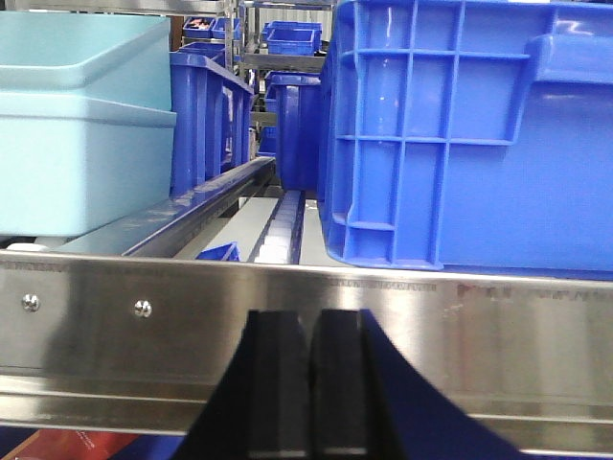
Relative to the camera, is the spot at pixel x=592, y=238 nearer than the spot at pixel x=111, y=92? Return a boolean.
true
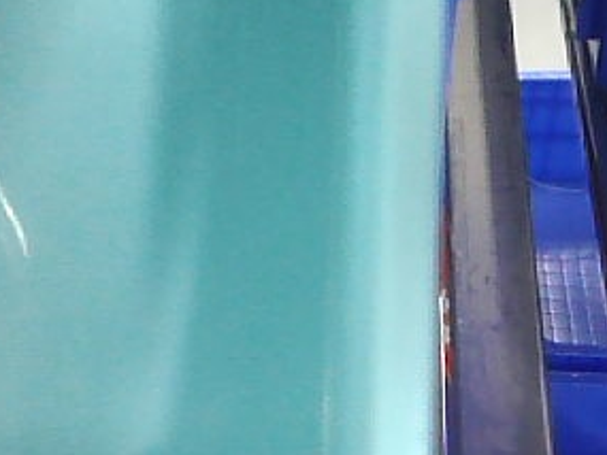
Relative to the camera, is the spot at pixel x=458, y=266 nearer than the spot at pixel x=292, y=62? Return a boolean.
false
